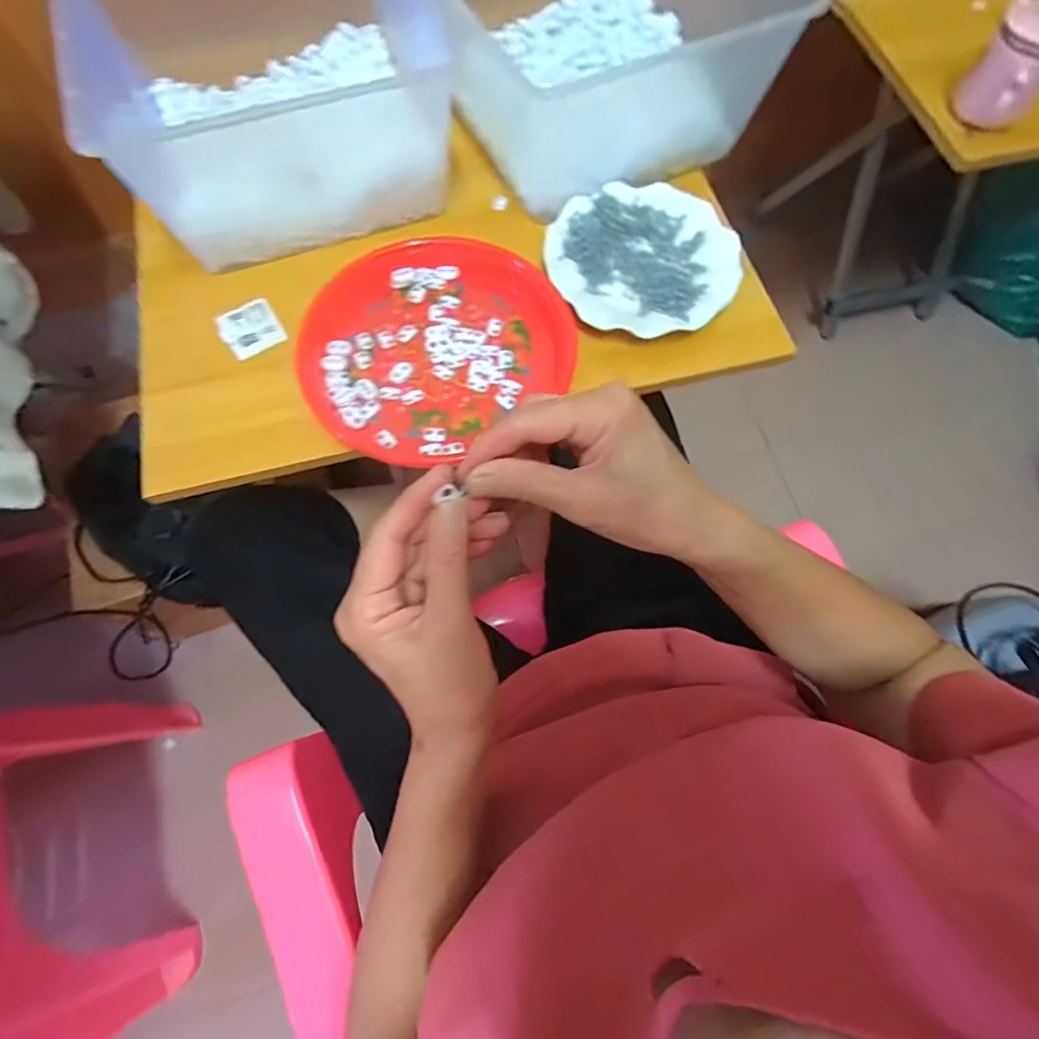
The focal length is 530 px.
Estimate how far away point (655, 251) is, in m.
0.521
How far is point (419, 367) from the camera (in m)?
0.489
